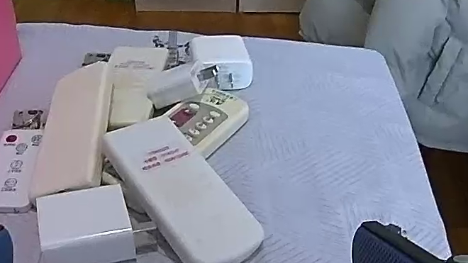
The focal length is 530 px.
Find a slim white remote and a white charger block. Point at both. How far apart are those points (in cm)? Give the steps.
Slim white remote: at (197, 214), depth: about 33.0 cm
White charger block: at (83, 227), depth: about 31.4 cm
Offset across the image: about 7.0 cm
Depth offset = 33.0 - 31.4 = 1.6 cm
Straight-line distance = sqrt(offset across the image^2 + depth offset^2) = sqrt(7.0^2 + 1.6^2) = 7.2 cm
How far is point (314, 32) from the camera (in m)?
1.20
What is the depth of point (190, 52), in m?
0.50
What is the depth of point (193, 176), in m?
0.35
